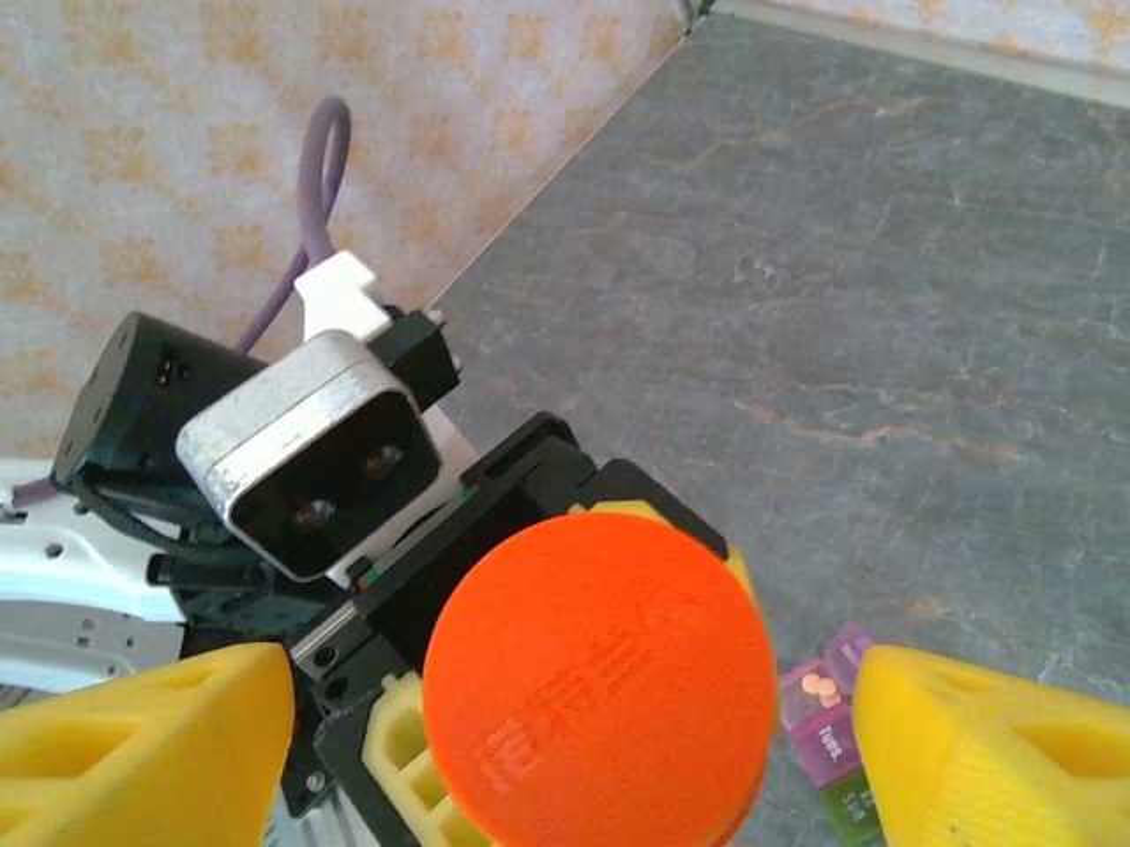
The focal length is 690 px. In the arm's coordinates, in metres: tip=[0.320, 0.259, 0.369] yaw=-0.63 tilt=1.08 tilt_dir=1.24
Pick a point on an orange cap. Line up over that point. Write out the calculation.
Orange cap: pixel (602, 678)
Going straight down, the gripper lands at: (575, 677)
Error right in the image ~ 0.004 m
Error up in the image ~ 0.000 m
Image right, in the arm's axes = (cos(yaw), sin(yaw)) = (cos(-0.63), sin(-0.63)) = (0.808, -0.589)
Image up, in the arm's axes = (-sin(yaw), cos(yaw)) = (0.589, 0.808)
Move = error right * image right + error up * image up = 0.004 * (0.808, -0.589) + 0.000 * (0.589, 0.808) = (0.003, -0.002) m
Target = tip + move = (0.320, 0.259) + (0.003, -0.002) = (0.323, 0.257) m
Length of the move = sqrt(0.003**2 + (-0.002)**2) = 0.004 m
Lined up before the move (within 0.02 m)? 0.004 < 0.02, so yes
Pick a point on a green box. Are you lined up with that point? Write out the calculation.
Green box: pixel (850, 802)
Going straight down, the gripper lands at: (575, 677)
Error right in the image ~ -0.020 m, ignoring height (the point only appears right of the landing spot because of the viewpoint)
Error up in the image ~ -0.003 m
Image right, in the arm's axes = (cos(yaw), sin(yaw)) = (cos(-0.63), sin(-0.63)) = (0.808, -0.589)
Image up, in the arm's axes = (-sin(yaw), cos(yaw)) = (0.589, 0.808)
Move = error right * image right + error up * image up = -0.020 * (0.808, -0.589) + (-0.003) * (0.589, 0.808) = (-0.018, 0.009) m
Target = tip + move = (0.320, 0.259) + (-0.018, 0.009) = (0.302, 0.268) m
Length of the move = sqrt((-0.018)**2 + 0.009**2) = 0.02012 m
Lined up (within 0.02 m)? 0.02012 >= 0.02, so no
